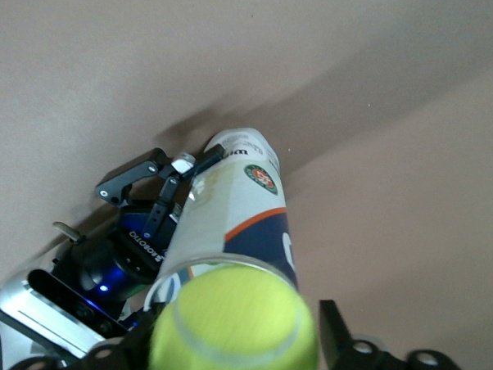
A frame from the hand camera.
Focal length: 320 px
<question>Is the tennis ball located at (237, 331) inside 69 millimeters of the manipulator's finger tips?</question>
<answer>yes</answer>
